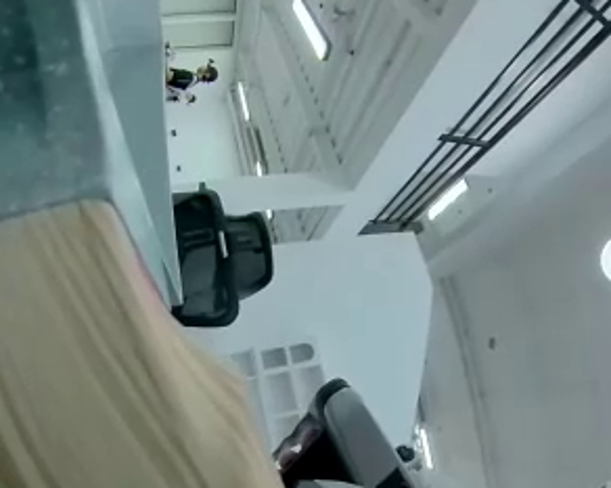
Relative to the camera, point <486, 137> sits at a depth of 2.88 metres.
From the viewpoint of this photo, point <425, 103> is 2.11 metres away.
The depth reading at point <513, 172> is 3.80 metres.
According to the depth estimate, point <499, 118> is 2.65 metres from the camera.
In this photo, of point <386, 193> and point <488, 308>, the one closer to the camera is point <386, 193>.
